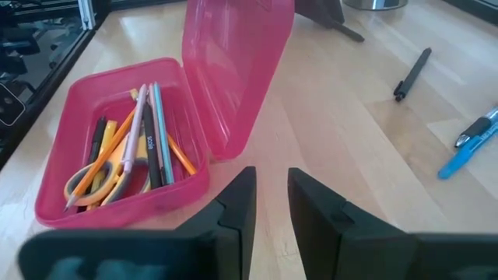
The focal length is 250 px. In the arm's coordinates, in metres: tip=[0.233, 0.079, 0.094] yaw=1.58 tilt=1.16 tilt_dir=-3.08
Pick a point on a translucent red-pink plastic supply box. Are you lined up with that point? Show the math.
Translucent red-pink plastic supply box: pixel (117, 140)
Going straight down, the gripper lands at: (281, 271)
Error right in the picture ≈ -0.157 m
Error up in the picture ≈ 0.121 m
Picture right, in the arm's axes = (cos(yaw), sin(yaw)) = (cos(1.58), sin(1.58)) = (-0.009, 1.000)
Picture up, in the arm's axes = (-sin(yaw), cos(yaw)) = (-1.000, -0.009)
Move = error right · picture right + error up · picture up = -0.157 · (-0.009, 1.000) + 0.121 · (-1.000, -0.009) = (-0.120, -0.158) m
Target = tip + move = (0.233, 0.079) + (-0.120, -0.158) = (0.113, -0.079) m
Distance to move = √((-0.120)² + (-0.158)²) = 0.198 m
Lined up (within 0.02 m)? 0.198 ≥ 0.02, so no
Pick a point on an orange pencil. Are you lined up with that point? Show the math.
Orange pencil: pixel (180, 155)
Going straight down, the gripper lands at: (281, 271)
Error right in the picture ≈ -0.091 m
Error up in the picture ≈ 0.108 m
Picture right, in the arm's axes = (cos(yaw), sin(yaw)) = (cos(1.58), sin(1.58)) = (-0.009, 1.000)
Picture up, in the arm's axes = (-sin(yaw), cos(yaw)) = (-1.000, -0.009)
Move = error right · picture right + error up · picture up = -0.091 · (-0.009, 1.000) + 0.108 · (-1.000, -0.009) = (-0.107, -0.092) m
Target = tip + move = (0.233, 0.079) + (-0.107, -0.092) = (0.126, -0.013) m
Distance to move = √((-0.107)² + (-0.092)²) = 0.141 m
Lined up (within 0.02 m)? 0.141 ≥ 0.02, so no
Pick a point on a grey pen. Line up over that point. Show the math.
Grey pen: pixel (139, 117)
Going straight down, the gripper lands at: (281, 271)
Error right in the picture ≈ -0.142 m
Error up in the picture ≈ 0.154 m
Picture right, in the arm's axes = (cos(yaw), sin(yaw)) = (cos(1.58), sin(1.58)) = (-0.009, 1.000)
Picture up, in the arm's axes = (-sin(yaw), cos(yaw)) = (-1.000, -0.009)
Move = error right · picture right + error up · picture up = -0.142 · (-0.009, 1.000) + 0.154 · (-1.000, -0.009) = (-0.153, -0.143) m
Target = tip + move = (0.233, 0.079) + (-0.153, -0.143) = (0.080, -0.064) m
Distance to move = √((-0.153)² + (-0.143)²) = 0.209 m
Lined up before moving (within 0.02 m)? 0.209 ≥ 0.02, so no
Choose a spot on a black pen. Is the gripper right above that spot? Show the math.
Black pen: pixel (149, 148)
Going straight down, the gripper lands at: (281, 271)
Error right in the picture ≈ -0.119 m
Error up in the picture ≈ 0.110 m
Picture right, in the arm's axes = (cos(yaw), sin(yaw)) = (cos(1.58), sin(1.58)) = (-0.009, 1.000)
Picture up, in the arm's axes = (-sin(yaw), cos(yaw)) = (-1.000, -0.009)
Move = error right · picture right + error up · picture up = -0.119 · (-0.009, 1.000) + 0.110 · (-1.000, -0.009) = (-0.109, -0.120) m
Target = tip + move = (0.233, 0.079) + (-0.109, -0.120) = (0.124, -0.041) m
Distance to move = √((-0.109)² + (-0.120)²) = 0.162 m
Lined up (within 0.02 m)? 0.162 ≥ 0.02, so no
